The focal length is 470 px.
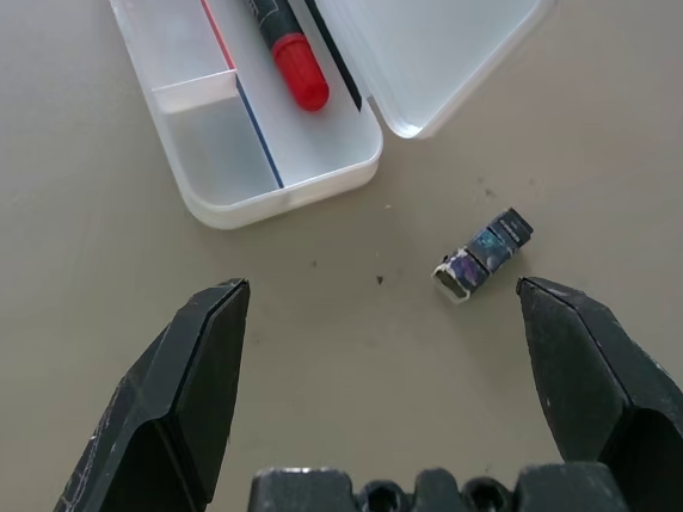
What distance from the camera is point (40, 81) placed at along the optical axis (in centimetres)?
20.9

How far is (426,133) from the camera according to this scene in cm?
18.2

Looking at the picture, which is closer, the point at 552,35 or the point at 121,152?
the point at 121,152

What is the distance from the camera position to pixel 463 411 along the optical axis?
18.0 centimetres

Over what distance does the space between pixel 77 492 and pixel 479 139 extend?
208mm

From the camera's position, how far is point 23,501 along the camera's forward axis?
156 millimetres

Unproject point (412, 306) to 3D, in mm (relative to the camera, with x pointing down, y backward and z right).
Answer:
(21, -192, 29)

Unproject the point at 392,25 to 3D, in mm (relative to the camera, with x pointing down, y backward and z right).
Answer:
(-95, -194, 21)

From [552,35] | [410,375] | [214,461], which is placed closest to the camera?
[214,461]

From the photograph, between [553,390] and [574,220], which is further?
[574,220]

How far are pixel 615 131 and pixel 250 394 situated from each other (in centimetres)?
21.3

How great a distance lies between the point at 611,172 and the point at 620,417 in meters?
0.183

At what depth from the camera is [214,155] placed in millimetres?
202

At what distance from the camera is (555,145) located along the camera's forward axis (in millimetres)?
225

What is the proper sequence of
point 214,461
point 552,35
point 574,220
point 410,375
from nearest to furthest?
point 214,461, point 410,375, point 574,220, point 552,35

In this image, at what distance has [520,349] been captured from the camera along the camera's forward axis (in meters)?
0.190

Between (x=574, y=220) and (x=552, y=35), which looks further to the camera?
(x=552, y=35)

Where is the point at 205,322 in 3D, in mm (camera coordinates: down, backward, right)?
(14, -97, -28)

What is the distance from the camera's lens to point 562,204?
8.45 inches

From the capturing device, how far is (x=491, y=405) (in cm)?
18.1

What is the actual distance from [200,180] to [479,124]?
13.2cm

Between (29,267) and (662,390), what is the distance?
0.205 meters

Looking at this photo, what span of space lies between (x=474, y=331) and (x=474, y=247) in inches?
1.37
